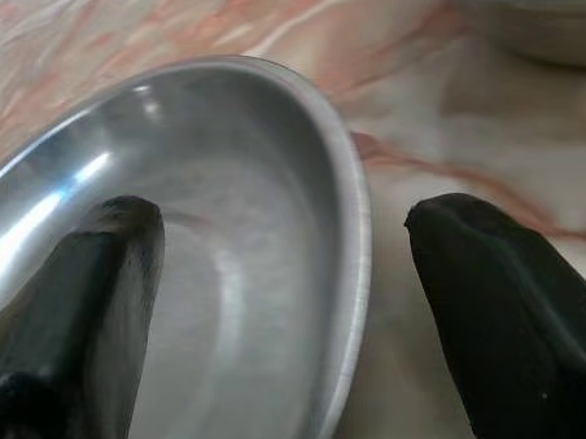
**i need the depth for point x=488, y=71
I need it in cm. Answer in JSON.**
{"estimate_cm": 14.4}

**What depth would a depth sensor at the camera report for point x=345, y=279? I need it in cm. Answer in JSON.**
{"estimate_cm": 8.4}

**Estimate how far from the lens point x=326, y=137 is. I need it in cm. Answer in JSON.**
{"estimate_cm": 11.5}

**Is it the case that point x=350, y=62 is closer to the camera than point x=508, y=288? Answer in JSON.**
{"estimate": false}

